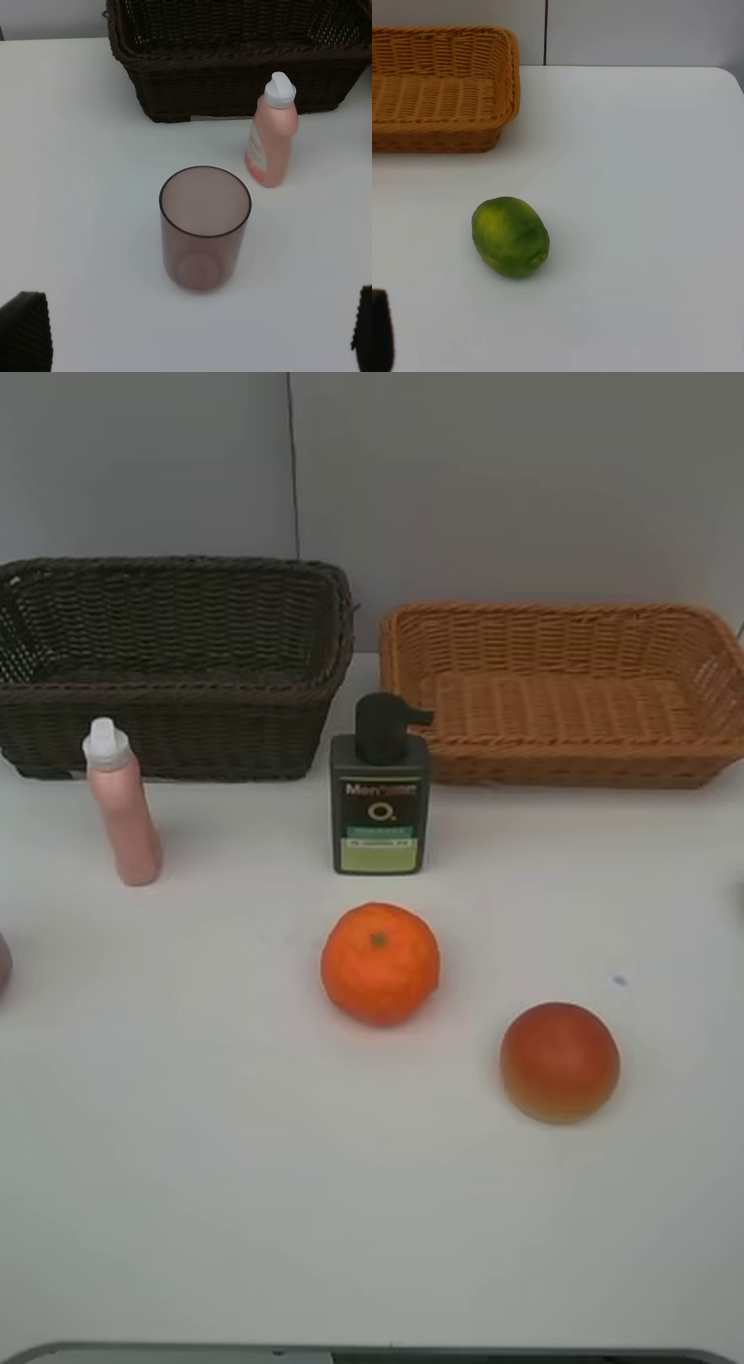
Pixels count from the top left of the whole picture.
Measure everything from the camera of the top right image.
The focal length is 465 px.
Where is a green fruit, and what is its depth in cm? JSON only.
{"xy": [511, 237], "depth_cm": 39.2}
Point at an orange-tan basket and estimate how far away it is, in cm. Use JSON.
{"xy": [399, 97], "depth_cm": 59.3}
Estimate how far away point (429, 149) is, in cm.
53.0
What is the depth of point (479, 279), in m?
0.425
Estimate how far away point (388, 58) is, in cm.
60.9
